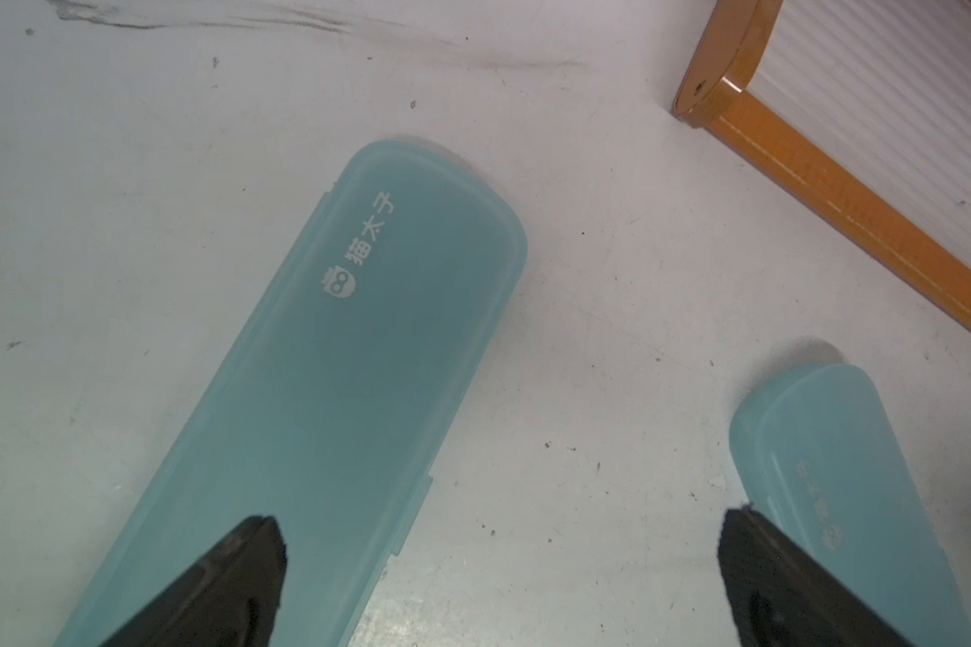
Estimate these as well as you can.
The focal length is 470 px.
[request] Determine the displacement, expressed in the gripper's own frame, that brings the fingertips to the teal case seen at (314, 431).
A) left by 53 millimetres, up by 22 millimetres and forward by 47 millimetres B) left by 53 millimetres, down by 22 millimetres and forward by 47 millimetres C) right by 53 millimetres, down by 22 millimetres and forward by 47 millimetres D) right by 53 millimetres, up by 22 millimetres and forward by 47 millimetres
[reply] B
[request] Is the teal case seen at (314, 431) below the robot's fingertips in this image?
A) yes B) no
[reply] B
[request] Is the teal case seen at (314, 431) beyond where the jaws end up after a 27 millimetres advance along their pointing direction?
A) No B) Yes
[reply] B
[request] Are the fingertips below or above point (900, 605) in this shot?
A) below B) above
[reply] B
